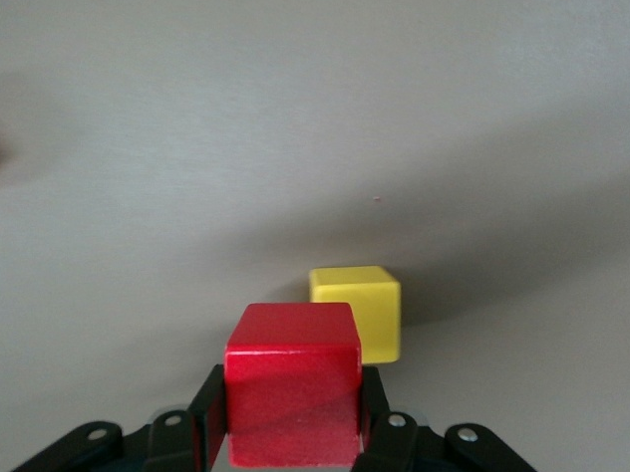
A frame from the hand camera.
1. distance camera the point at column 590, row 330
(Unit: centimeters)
28.4 centimetres
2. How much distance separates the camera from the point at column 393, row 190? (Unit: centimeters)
25.6 centimetres
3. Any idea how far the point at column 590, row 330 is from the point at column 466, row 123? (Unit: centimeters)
18.3 centimetres
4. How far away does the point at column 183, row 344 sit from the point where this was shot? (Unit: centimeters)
26.5 centimetres
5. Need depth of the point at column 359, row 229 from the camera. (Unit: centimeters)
25.9 centimetres
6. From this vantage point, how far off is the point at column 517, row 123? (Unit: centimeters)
25.4 centimetres
